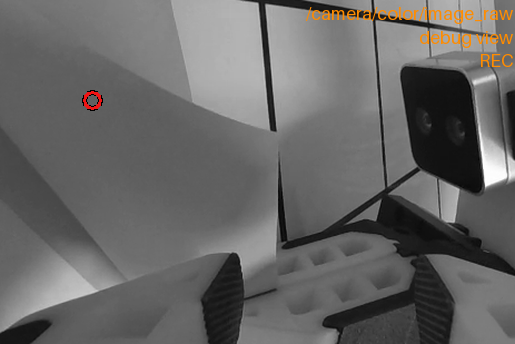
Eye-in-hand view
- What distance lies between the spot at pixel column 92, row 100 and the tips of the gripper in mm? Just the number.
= 62
